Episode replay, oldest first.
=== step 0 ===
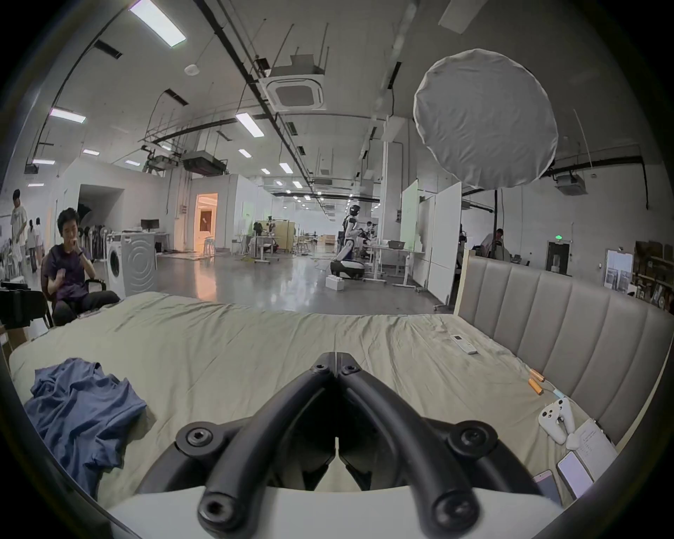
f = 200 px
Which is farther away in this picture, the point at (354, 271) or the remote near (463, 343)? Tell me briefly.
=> The point at (354, 271) is deeper.
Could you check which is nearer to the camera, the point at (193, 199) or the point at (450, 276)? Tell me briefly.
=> It's the point at (450, 276).
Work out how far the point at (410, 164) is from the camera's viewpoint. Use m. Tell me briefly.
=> That's 5.50 metres.
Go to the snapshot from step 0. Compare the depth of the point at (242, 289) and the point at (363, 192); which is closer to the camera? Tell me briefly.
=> It's the point at (242, 289).
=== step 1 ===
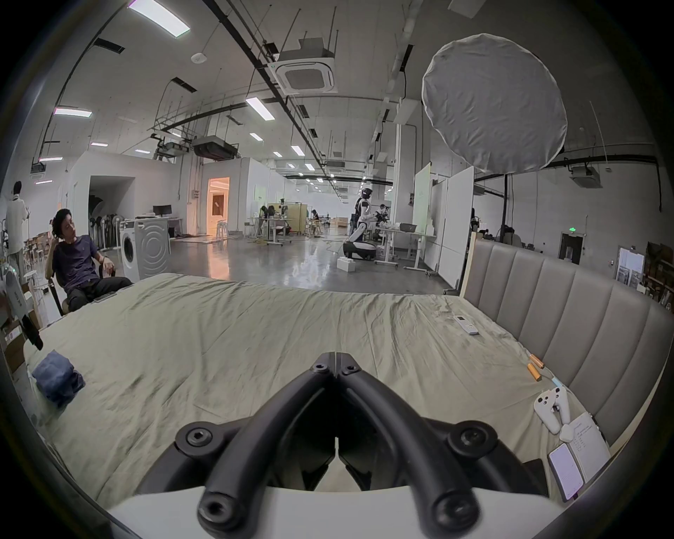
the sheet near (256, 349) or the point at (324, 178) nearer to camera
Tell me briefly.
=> The sheet near (256, 349), it seems.
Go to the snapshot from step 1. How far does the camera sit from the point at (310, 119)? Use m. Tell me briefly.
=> 5.83 metres or so.
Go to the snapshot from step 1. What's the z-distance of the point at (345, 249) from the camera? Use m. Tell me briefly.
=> About 4.09 metres from the camera.
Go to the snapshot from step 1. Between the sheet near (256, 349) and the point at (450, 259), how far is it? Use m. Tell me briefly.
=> roughly 3.06 metres
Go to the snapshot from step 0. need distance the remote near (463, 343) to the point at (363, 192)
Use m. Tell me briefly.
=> They're about 7.24 metres apart.
